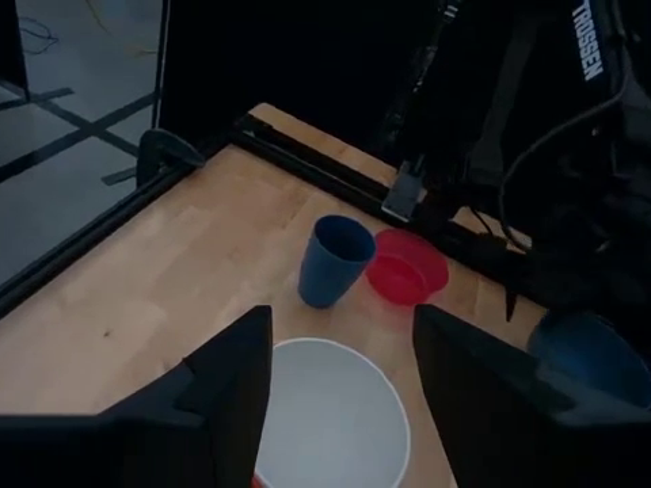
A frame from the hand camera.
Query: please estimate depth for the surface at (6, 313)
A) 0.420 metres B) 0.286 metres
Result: A
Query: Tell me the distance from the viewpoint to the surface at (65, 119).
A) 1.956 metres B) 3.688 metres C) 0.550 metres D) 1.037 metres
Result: A
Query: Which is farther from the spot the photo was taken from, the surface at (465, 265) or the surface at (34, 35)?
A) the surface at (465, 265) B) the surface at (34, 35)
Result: B
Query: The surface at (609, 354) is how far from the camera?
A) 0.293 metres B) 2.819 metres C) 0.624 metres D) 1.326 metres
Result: C
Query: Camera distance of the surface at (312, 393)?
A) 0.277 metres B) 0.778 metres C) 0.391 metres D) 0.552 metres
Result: C
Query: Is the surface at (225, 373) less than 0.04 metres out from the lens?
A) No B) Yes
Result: A
